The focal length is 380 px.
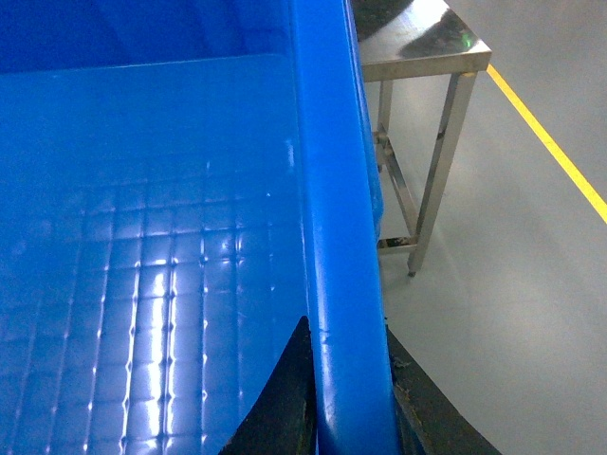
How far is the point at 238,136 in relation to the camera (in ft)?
0.906

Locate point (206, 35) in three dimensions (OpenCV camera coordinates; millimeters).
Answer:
(-80, -156, 294)

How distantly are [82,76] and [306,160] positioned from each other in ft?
0.985

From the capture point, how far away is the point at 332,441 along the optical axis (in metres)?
0.068

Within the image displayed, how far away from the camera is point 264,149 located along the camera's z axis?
0.903 feet

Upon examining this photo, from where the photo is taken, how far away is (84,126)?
0.281 m

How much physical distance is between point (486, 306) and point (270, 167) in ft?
4.022

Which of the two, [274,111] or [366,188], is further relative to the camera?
[274,111]

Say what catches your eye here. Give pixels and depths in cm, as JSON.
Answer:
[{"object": "steel-legged table", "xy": [427, 58], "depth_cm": 78.0}, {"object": "gridded crate floor", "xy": [142, 285], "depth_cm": 24.5}]

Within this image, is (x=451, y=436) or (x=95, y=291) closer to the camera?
(x=451, y=436)

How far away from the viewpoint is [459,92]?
0.835 m

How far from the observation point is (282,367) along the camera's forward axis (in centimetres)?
7.8

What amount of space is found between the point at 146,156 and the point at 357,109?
224mm

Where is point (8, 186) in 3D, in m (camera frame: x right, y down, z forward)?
(-0.216, -0.034, 0.269)

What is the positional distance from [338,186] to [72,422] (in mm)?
229

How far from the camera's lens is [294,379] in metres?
0.075

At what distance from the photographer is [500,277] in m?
1.349

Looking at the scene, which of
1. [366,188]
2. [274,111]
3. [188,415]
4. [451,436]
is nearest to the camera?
[451,436]
